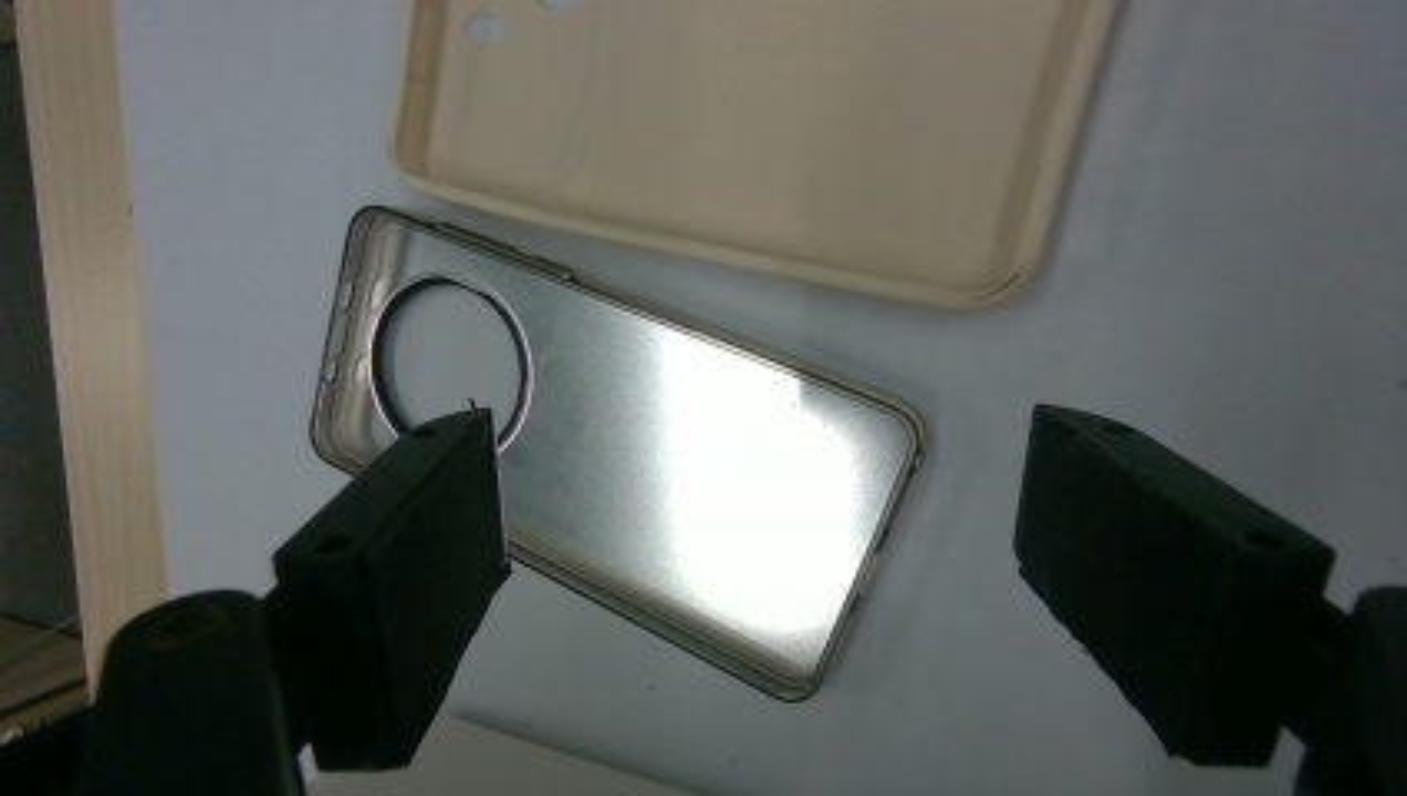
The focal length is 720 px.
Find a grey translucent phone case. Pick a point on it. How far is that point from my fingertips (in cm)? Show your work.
Where the fingertips would meet: at (763, 446), depth ~ 11.4 cm
Grey translucent phone case: at (705, 465), depth ~ 18.4 cm
Ahead = object depth - fingertip depth = 18.4 - 11.4 = 7.0 cm
Right of the fingertips ~ -0.9 cm
Down from the fingertips ~ 1.0 cm
Distance = sqrt(ahead**2 + right**2 + down**2) = sqrt(7.0**2 + (-0.9)**2 + 1.0**2) = 7.1 cm
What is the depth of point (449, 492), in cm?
8.1
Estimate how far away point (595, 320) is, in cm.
19.1
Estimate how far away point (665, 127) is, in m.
0.18
